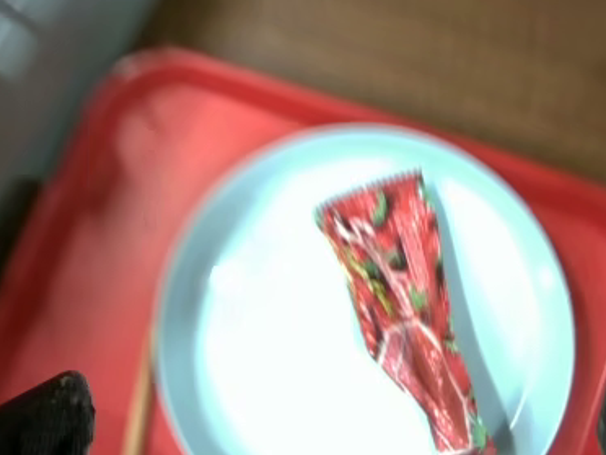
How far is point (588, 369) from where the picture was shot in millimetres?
231

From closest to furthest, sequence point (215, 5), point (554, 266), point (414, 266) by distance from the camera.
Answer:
point (554, 266)
point (414, 266)
point (215, 5)

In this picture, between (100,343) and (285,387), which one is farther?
(100,343)

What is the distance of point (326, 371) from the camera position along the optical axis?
25.3 cm

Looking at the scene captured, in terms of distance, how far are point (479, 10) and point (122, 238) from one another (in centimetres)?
22.6

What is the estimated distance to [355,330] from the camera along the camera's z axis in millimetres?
252

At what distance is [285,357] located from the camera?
0.844ft

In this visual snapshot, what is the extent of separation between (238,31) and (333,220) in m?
0.126

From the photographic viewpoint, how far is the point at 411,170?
0.246 m

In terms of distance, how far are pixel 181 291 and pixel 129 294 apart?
0.038 metres

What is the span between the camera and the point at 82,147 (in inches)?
11.40

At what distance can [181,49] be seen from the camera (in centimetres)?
30.3

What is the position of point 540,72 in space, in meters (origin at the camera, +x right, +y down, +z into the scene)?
(0.123, -0.080, 0.261)

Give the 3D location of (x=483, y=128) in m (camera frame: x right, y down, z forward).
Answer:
(0.093, -0.051, 0.263)

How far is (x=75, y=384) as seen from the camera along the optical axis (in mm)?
94

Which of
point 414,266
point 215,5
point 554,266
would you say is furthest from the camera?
point 215,5

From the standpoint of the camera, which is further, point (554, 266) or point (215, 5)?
point (215, 5)

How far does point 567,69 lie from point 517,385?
0.160m

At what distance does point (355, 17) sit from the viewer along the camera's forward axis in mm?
285

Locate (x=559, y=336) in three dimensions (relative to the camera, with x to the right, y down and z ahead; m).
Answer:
(0.109, 0.046, 0.218)

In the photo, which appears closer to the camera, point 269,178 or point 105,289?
point 269,178

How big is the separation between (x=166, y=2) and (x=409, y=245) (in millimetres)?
201

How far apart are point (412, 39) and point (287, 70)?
0.230 feet
